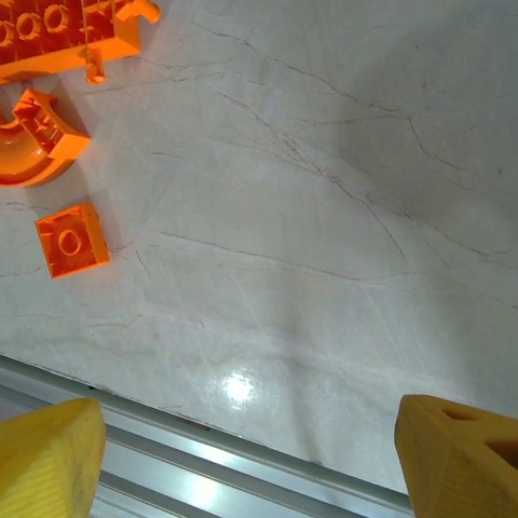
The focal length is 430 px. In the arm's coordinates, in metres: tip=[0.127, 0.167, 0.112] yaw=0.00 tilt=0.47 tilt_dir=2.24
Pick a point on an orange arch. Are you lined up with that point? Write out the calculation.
Orange arch: at (10, 140)
Where the gripper would land: (317, 317)
Gap right in the picture ≈ -0.158 m
Gap up in the picture ≈ 0.087 m
Picture right, in the arm's axes = (cos(yaw), sin(yaw)) = (cos(0.00), sin(0.00)) = (1.000, 0.000)
Picture up, in the arm's axes = (-sin(yaw), cos(yaw)) = (0.000, 1.000)
Move = gap right * picture right + gap up * picture up = -0.158 * (1.000, 0.000) + 0.087 * (0.000, 1.000) = (-0.158, 0.087) m
Goal = tip + move = (0.127, 0.167) + (-0.158, 0.087) = (-0.031, 0.254) m
Distance to move = sqrt((-0.158)^2 + 0.087^2) = 0.180 m
Lined up (within 0.02 m)? 0.180 >= 0.02, so no
